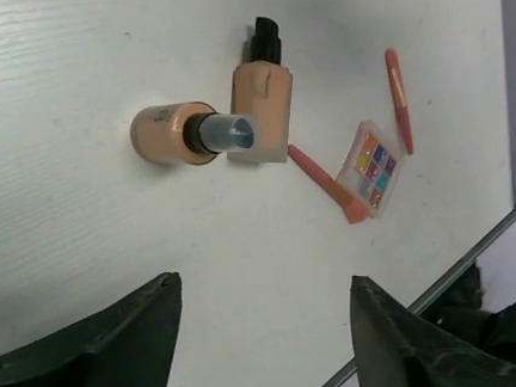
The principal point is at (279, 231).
(1) Give the palette's coordinates in the camera frame, in millimeters, with axes x forward, y left, z up.
Solution: 454, -87, 57
(2) What is the vector from the point where the gripper's fingertips close together to the foundation bottle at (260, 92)? Camera axes: x forward, y left, z up. Unit: millimeters.
Solution: 175, 8, 113
